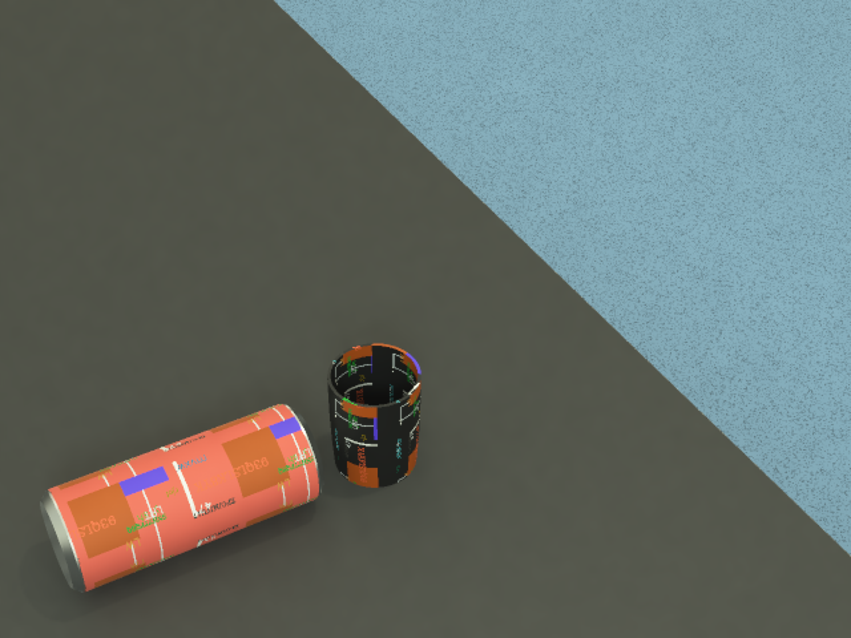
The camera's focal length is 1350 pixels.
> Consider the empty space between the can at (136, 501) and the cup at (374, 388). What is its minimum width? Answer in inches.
about 0.7 inches
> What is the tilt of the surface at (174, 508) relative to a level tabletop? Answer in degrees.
about 51°
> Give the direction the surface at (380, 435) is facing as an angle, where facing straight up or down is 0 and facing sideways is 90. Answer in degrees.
about 89°
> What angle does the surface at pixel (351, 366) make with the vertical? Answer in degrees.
about 0°
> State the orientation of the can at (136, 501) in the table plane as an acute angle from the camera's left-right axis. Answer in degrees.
about 29°
